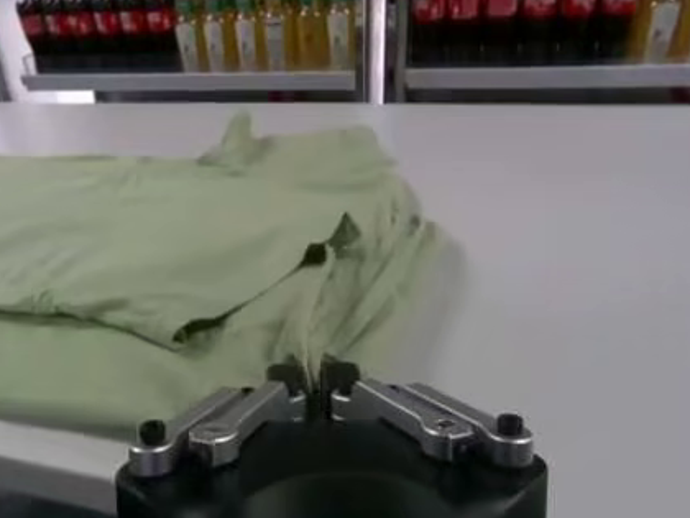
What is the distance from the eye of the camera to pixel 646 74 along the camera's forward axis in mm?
1091

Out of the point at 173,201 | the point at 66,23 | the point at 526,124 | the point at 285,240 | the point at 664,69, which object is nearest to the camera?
the point at 285,240

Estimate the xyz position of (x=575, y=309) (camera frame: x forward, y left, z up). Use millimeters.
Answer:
(351, -142, -32)

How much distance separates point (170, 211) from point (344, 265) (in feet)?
0.553

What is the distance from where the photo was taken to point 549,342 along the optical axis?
32.6 cm

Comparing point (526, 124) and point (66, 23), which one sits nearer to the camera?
point (526, 124)

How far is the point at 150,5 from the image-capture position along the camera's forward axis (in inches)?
47.74

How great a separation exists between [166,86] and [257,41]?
0.252m

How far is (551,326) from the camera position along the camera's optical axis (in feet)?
1.111

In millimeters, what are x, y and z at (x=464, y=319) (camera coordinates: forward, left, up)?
(344, -72, -37)

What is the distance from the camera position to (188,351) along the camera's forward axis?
0.285 m

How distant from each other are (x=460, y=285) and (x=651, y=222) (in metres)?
0.176

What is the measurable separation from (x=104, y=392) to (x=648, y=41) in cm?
117.8

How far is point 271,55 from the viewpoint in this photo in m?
1.217

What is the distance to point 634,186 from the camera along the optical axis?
0.487 meters

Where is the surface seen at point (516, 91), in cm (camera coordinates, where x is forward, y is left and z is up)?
(133.3, -40.7, 40.1)

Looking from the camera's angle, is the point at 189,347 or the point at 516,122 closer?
the point at 189,347

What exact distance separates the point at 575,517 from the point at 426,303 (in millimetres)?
152

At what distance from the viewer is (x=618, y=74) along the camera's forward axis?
1.101 meters

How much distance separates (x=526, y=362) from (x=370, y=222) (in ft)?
0.475

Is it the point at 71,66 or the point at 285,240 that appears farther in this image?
the point at 71,66

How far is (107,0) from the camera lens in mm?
1225

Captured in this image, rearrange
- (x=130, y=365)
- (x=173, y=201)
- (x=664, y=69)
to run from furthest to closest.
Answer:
(x=664, y=69)
(x=173, y=201)
(x=130, y=365)
